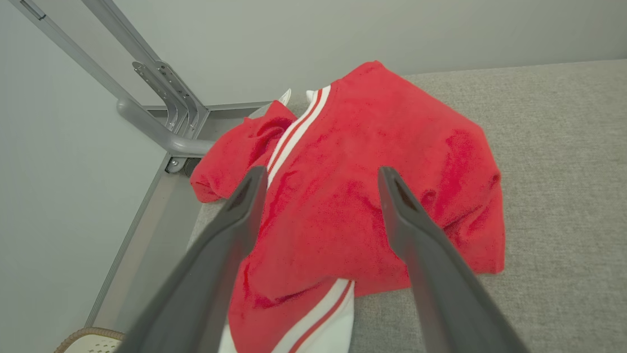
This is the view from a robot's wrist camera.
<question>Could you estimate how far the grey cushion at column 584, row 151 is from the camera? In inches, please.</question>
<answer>6.2 inches.</answer>
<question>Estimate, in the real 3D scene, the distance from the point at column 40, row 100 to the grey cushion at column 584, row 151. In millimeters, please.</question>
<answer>roughly 620 millimeters</answer>
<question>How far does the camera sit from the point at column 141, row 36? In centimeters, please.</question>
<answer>49.0 centimeters from the camera.</answer>
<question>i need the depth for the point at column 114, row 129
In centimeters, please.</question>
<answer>It's 49.8 centimeters away.</answer>
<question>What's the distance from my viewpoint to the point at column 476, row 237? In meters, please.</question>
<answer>Roughly 0.127 meters from the viewpoint.</answer>
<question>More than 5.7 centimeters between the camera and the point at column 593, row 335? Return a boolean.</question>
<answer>true</answer>
